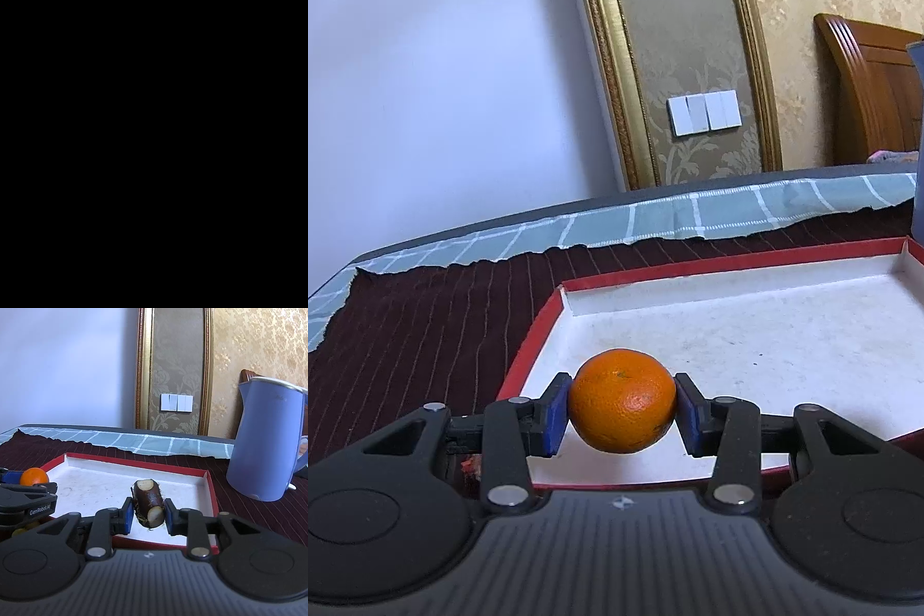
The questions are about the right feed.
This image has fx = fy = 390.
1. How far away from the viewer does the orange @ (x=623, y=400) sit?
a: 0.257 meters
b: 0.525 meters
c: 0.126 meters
c
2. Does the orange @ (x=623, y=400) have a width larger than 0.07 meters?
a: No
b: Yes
a
